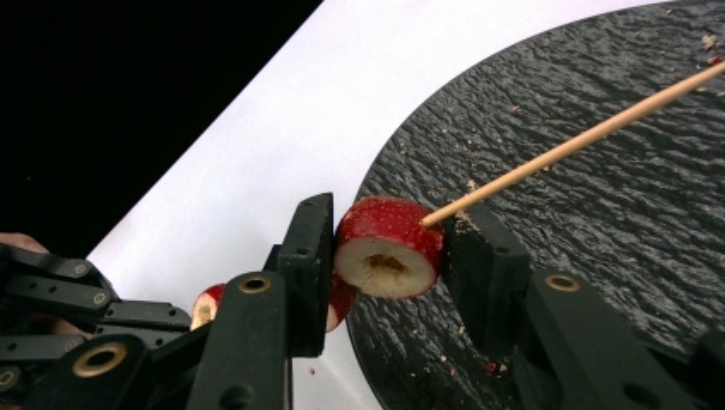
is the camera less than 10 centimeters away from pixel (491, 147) No.
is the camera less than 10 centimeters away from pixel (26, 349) No.
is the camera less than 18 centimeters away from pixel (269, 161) No.
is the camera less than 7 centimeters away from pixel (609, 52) No.
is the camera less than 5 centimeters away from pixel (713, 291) No.
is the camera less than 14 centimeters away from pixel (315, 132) No.
